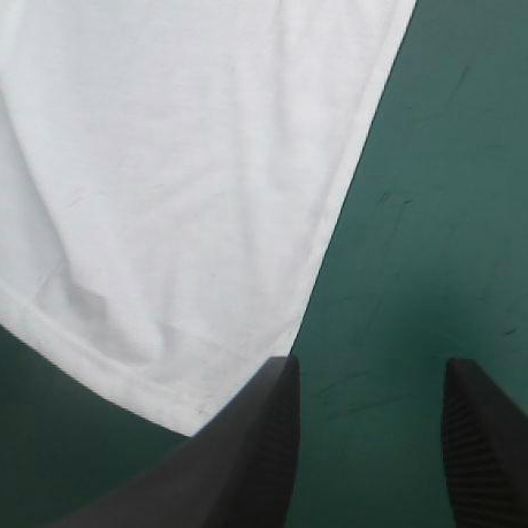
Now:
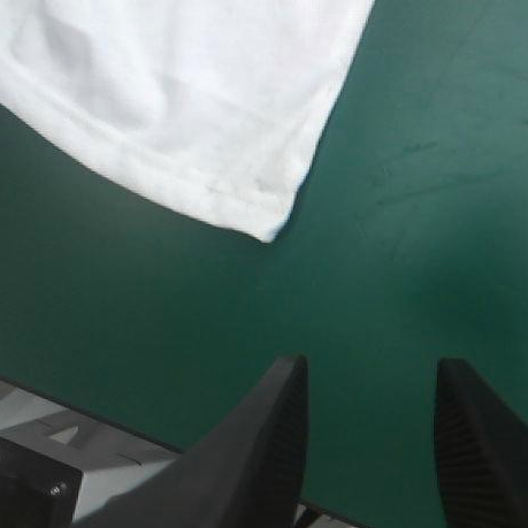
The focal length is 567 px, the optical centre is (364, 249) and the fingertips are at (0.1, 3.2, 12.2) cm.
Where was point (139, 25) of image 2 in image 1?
[145, 288]
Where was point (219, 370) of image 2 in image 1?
out of view
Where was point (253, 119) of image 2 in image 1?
[233, 355]
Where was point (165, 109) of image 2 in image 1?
[164, 349]
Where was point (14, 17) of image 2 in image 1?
[40, 276]
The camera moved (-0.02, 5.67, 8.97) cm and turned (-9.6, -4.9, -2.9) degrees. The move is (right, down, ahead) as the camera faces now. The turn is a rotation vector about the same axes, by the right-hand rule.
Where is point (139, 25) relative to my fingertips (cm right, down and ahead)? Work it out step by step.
Match in image 1: (145, 288)
Lens distortion: small
Without the rotation = (145, 288) rotated by (9.6, 4.9, 2.9) degrees = (199, 183)
Shift in y = 183 - 25 = 158 px
Pixels from centre = 183 - 249 = -66 px
Depth = (focal length · move down - pixels from centre · move ahead) / shift = (567 · 5.67 - (-66) · 8.97) / 158 = (3214.89 - (-592.02)) / 158 = 3806.91 / 158 = 24.1 cm
Right of the camera = (x - centre x) · depth / focal length = (139 - 364) · 24.1 / 567 = -9.6 cm
Down from the camera = (y - centre y) · depth / focal length = (25 - 249) · 24.1 / 567 = -9.5 cm
From the fingertips = (right, down, depth) - fingertips = (-9.6, -9.5, 24.1) - (0.1, 3.2, 12.2) = (-9.7, -12.7, 11.9) cm
Between the fingers? no
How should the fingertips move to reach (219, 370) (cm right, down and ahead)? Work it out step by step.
Match in image 1: out of view, so can't triangulate
Estimated depth ≈ 25.3 cm
Right of the camera = (x - centre x) · depth / focal length = (219 - 364) · 25.3 / 567 = -6.5 cm
Down from the camera = (y - centre y) · depth / focal length = (370 - 249) · 25.3 / 567 = 5.4 cm
From the fingertips = (right, down, depth) - fingertips = (-6.5, 5.4, 25.3) - (0.1, 3.2, 12.2) = (-6.6, 2.2, 13.1) cm
Between the fingers? no
